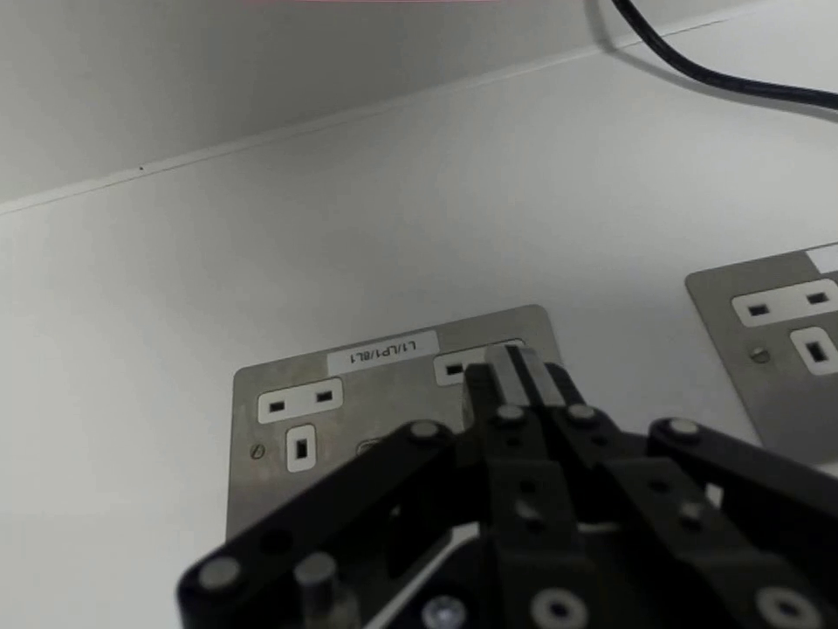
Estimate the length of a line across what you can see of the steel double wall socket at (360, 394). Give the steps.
Actual size ≈ 15.0 cm
Edges: (230, 455), (545, 310)
Size in the image = √((545 - 230)² + (455 - 310)²) = 347 px
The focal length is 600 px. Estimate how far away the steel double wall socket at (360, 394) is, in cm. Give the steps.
Depth = focal length × actual size / size in the image = 600 × 15.0 / 347 = 25.9 cm
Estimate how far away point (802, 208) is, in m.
0.259
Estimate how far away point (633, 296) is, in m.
0.255
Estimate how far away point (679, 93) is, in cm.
31.1
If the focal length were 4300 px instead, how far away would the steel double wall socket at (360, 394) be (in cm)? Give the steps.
Depth = focal length × actual size / size in the image = 4300 × 15.0 / 347 = 185.9 cm
